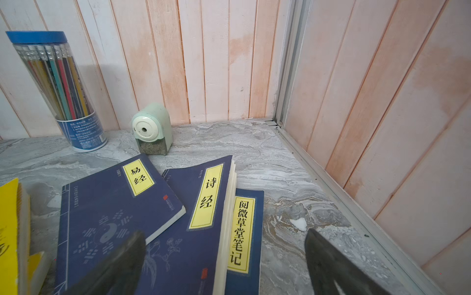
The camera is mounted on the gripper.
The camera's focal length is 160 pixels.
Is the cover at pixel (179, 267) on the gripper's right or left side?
From the hand's current position, the cover at pixel (179, 267) is to the left.
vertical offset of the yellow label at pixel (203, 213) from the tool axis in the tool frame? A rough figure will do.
In the gripper's frame, the vertical correction needed to align with the yellow label at pixel (203, 213) is 63 millimeters down.
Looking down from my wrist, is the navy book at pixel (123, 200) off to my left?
yes
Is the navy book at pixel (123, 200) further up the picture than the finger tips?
Yes.
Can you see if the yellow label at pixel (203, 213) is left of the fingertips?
yes
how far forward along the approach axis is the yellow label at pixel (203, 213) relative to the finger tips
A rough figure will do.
The gripper's remaining advance to be level with the yellow label at pixel (203, 213) is 75 millimeters.
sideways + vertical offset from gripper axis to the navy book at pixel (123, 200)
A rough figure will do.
The alignment correction needed for the navy book at pixel (123, 200) in the tool frame is 151 millimeters left and 85 millimeters down.
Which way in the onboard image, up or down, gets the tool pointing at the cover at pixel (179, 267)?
Per the wrist feed, pointing the jaws at the cover at pixel (179, 267) needs a move down.
